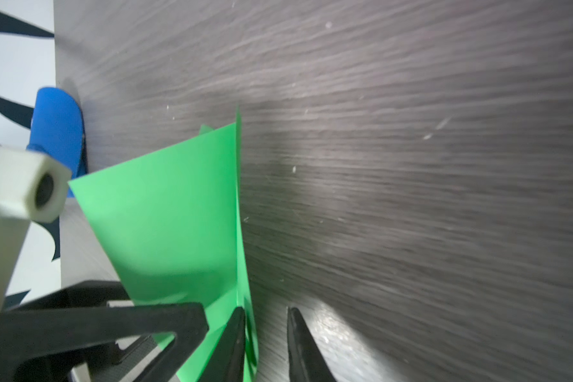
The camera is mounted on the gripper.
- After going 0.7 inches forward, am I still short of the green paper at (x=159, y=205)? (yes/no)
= yes
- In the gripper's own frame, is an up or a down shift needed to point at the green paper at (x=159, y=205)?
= up
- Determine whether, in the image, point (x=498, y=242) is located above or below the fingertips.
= above
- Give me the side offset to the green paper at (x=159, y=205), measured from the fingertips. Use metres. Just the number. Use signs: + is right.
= -0.051
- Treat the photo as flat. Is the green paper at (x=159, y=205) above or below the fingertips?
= above
